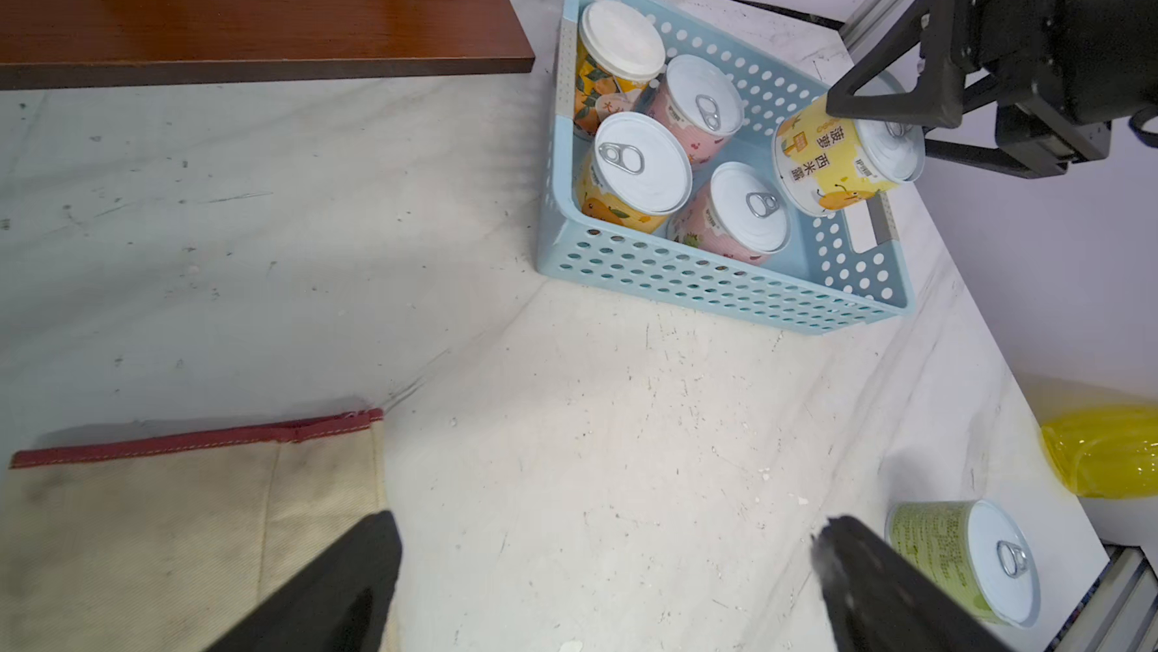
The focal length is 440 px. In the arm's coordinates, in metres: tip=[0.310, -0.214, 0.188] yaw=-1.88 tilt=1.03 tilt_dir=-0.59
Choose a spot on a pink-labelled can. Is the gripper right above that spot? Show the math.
Pink-labelled can: at (735, 220)
Going straight down, the gripper lands at: (478, 545)
Gap right in the image ≈ 0.140 m
Gap up in the image ≈ 0.193 m
Image right, in the arm's axes = (cos(yaw), sin(yaw)) = (cos(-1.88), sin(-1.88)) = (-0.304, -0.953)
Image up, in the arm's axes = (-sin(yaw), cos(yaw)) = (0.953, -0.304)
Move = gap right · image right + gap up · image up = 0.140 · (-0.304, -0.953) + 0.193 · (0.953, -0.304) = (0.141, -0.192) m
New position = tip + move = (0.310, -0.214) + (0.141, -0.192) = (0.451, -0.406) m
Distance to move = √(0.141² + (-0.192)²) = 0.238 m
Lined up (within 0.02 m)? 0.238 ≥ 0.02, so no
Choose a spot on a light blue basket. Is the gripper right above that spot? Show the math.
Light blue basket: at (787, 301)
Going straight down, the gripper lands at: (478, 545)
Gap right in the image ≈ 0.192 m
Gap up in the image ≈ 0.149 m
Image right, in the arm's axes = (cos(yaw), sin(yaw)) = (cos(-1.88), sin(-1.88)) = (-0.304, -0.953)
Image up, in the arm's axes = (-sin(yaw), cos(yaw)) = (0.953, -0.304)
Move = gap right · image right + gap up · image up = 0.192 · (-0.304, -0.953) + 0.149 · (0.953, -0.304) = (0.084, -0.228) m
New position = tip + move = (0.310, -0.214) + (0.084, -0.228) = (0.394, -0.442) m
Distance to move = √(0.084² + (-0.228)²) = 0.243 m
Lined up (within 0.02 m)? 0.243 ≥ 0.02, so no
